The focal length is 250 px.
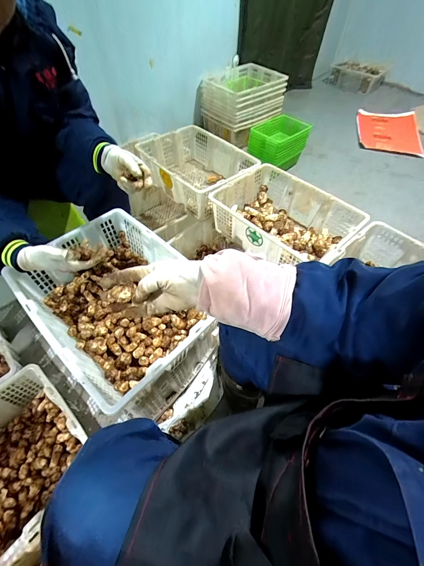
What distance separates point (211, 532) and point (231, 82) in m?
2.493

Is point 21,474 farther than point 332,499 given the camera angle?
Yes

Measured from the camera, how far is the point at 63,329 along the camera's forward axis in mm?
652

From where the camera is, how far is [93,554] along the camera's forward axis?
0.863 ft

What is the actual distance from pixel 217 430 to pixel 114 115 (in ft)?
5.658

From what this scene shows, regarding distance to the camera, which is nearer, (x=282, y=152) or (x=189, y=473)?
(x=189, y=473)

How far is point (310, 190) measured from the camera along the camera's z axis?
39.46 inches

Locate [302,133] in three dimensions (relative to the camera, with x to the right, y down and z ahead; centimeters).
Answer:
(56.0, -92.9, 157.2)

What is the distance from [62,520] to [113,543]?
0.200 ft

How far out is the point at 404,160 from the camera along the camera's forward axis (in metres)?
1.917

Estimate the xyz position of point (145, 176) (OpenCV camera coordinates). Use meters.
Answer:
(-0.157, -0.252, 0.601)

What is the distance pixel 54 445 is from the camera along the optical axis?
69.2 centimetres

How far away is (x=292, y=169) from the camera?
1.742 m

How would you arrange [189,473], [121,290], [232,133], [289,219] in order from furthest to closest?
[232,133], [289,219], [121,290], [189,473]

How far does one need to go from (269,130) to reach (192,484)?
6.046ft

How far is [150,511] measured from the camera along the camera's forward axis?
0.935ft

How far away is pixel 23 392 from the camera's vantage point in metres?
0.759

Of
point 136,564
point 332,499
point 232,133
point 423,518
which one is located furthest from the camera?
point 232,133

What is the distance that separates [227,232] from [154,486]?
0.860 metres

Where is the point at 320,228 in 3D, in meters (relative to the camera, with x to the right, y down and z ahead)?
(0.455, -0.227, 1.063)

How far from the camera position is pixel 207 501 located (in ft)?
1.032

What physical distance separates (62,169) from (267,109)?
1683mm

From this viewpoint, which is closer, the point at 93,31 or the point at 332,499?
the point at 332,499
